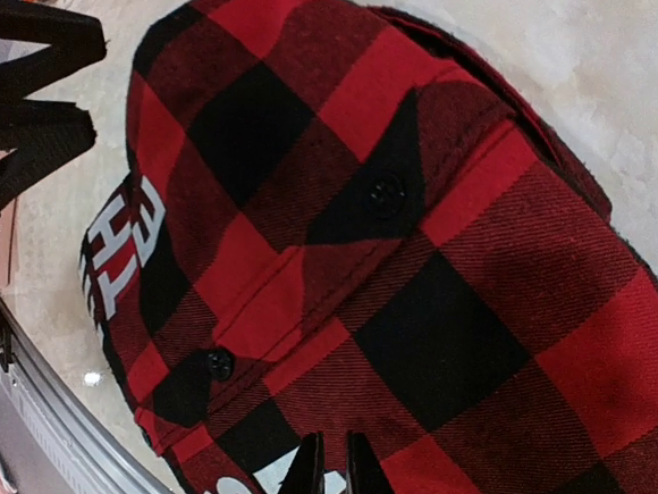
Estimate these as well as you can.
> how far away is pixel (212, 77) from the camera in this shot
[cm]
12.9 cm.
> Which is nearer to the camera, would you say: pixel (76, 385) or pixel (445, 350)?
Pixel (445, 350).
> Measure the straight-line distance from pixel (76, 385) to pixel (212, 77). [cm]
29.0 cm.
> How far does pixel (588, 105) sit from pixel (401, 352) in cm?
11.6 cm.
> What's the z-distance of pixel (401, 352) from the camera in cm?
10.7 cm.
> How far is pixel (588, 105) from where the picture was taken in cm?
11.9 cm.
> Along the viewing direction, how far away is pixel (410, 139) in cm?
9.9 cm.
